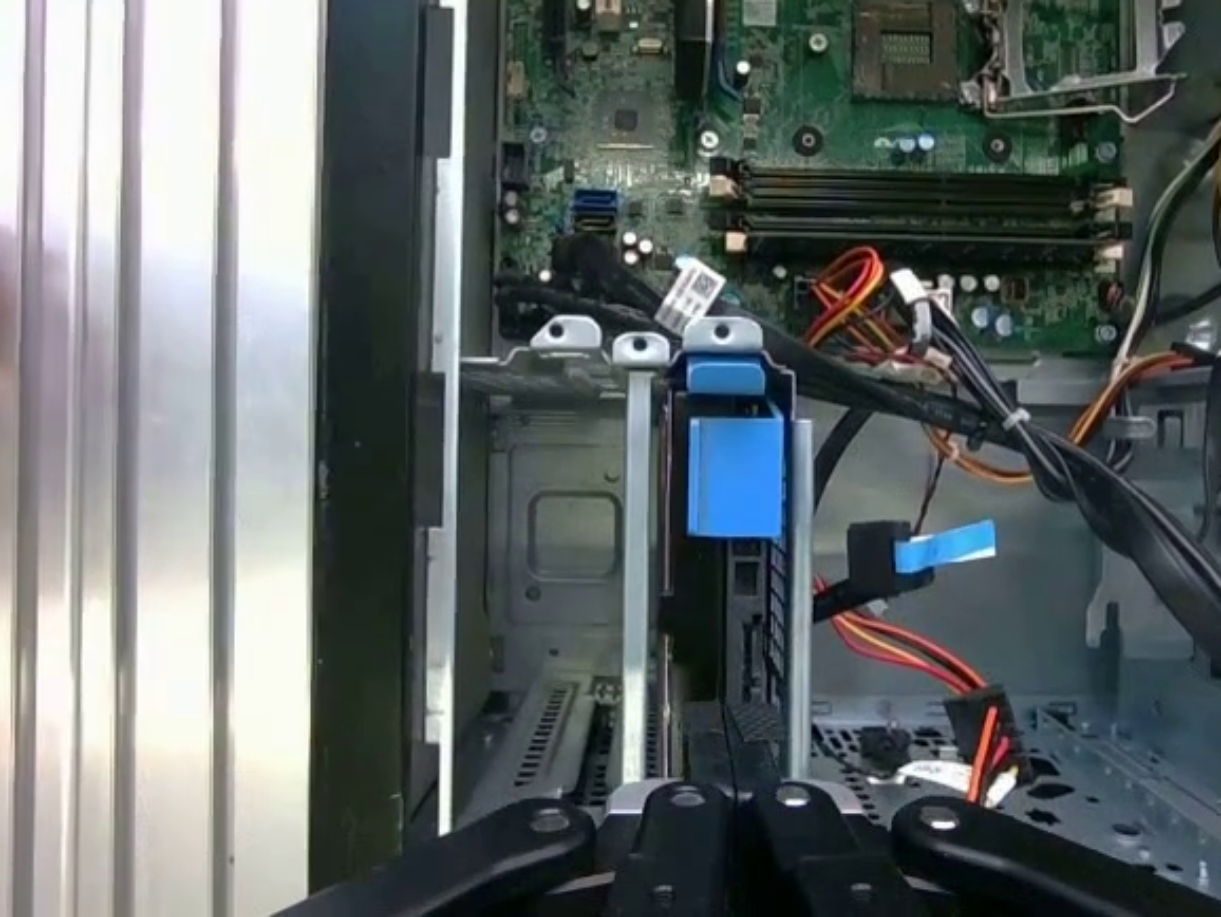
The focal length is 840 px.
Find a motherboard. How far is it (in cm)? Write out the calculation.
Pixel: (753, 87)
Endpoints: (502, 124), (1119, 131)
Span in the image = sqrt((1119 - 502)**2 + (131 - 124)**2) = 617 px
Actual span ~ 24.2 cm
Distance from the camera = focal length * actual span / span in the image = 840 * 24.2 / 617 = 32.9 cm
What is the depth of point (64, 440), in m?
0.339
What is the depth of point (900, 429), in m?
0.345
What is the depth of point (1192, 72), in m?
0.299
